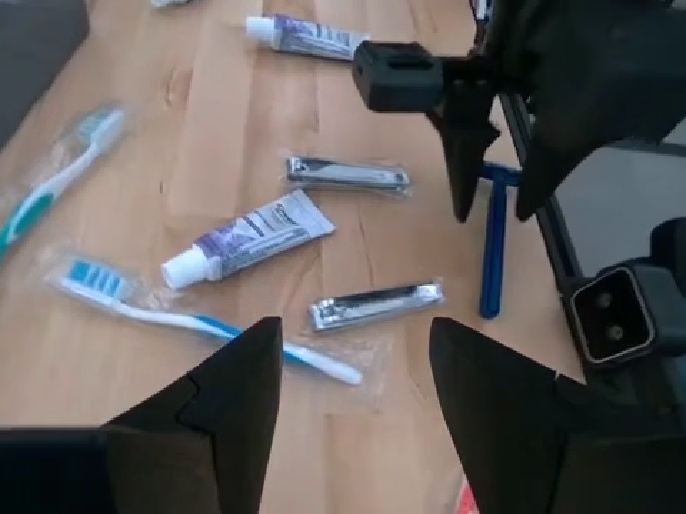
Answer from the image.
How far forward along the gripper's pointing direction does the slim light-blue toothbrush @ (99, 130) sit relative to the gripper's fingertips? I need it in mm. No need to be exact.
195 millimetres
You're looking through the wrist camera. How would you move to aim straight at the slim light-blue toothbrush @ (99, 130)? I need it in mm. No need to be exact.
left 144 millimetres and up 35 millimetres
